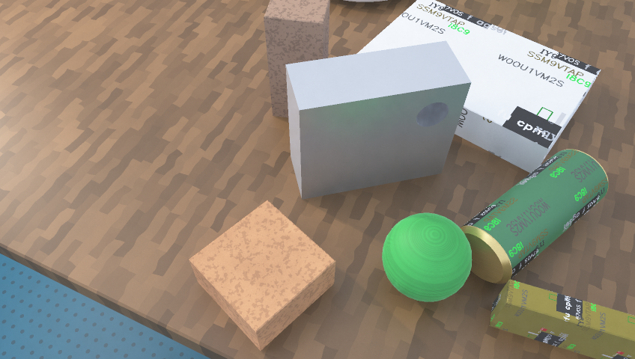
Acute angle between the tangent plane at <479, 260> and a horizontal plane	90°
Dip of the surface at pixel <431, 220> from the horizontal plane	27°
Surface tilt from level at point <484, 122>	89°
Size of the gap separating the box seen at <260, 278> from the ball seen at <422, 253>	3.6 centimetres
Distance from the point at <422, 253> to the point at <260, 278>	11.7 centimetres
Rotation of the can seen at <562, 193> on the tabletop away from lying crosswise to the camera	38°
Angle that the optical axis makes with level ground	53°
